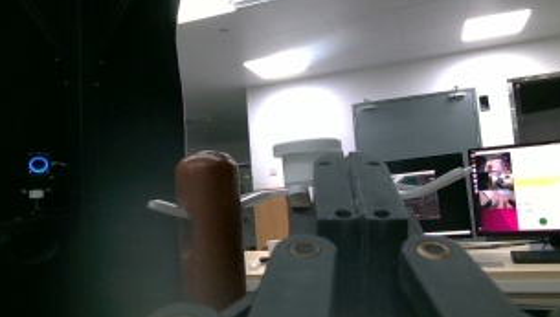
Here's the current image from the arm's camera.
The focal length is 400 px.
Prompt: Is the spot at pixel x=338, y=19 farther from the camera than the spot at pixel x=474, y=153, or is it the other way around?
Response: the spot at pixel x=338, y=19

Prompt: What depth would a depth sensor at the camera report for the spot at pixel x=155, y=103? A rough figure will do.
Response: 1.4 meters

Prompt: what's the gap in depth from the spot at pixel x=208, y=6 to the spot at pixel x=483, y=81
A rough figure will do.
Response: 0.9 meters

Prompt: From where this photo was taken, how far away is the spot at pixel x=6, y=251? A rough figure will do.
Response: 1.3 meters

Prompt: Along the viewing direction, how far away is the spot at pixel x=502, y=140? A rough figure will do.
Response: 4.0 meters

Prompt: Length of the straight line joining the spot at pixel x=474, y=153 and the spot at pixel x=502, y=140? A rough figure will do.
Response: 3.0 meters

